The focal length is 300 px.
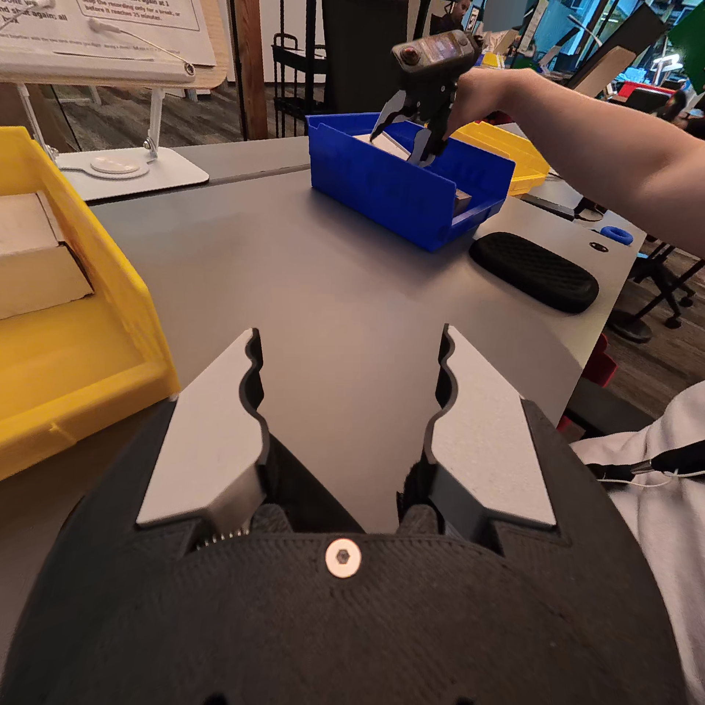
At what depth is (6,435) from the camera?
0.151m

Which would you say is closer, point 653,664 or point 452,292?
point 653,664

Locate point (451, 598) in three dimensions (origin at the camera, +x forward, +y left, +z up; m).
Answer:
(0.045, -0.015, -0.038)

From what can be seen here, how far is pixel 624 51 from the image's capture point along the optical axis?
2.719 feet

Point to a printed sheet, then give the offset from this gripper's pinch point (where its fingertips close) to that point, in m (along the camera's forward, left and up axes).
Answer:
(113, 37), offset (0.177, 0.266, 0.337)

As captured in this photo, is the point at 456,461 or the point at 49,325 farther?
the point at 49,325

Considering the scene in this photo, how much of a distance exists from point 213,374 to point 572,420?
1.715 ft

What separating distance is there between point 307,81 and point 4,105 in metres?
1.748

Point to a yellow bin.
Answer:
(114,305)

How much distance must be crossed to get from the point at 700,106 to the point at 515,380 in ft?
8.181

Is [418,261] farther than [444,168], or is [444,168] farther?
[444,168]

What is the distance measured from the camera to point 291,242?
1.344 ft

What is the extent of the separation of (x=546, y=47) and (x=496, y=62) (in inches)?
51.11

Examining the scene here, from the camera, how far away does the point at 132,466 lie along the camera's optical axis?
0.230 ft

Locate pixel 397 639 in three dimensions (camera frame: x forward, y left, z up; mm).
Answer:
(42, -6, -40)

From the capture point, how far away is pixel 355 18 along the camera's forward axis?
864 millimetres

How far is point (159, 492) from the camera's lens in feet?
0.212

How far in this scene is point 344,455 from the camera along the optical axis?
0.224 metres

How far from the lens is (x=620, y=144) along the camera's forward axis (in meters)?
0.333

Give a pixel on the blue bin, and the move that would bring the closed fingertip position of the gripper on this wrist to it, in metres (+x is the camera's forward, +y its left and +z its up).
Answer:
(381, 183), offset (0.285, -0.044, 0.236)
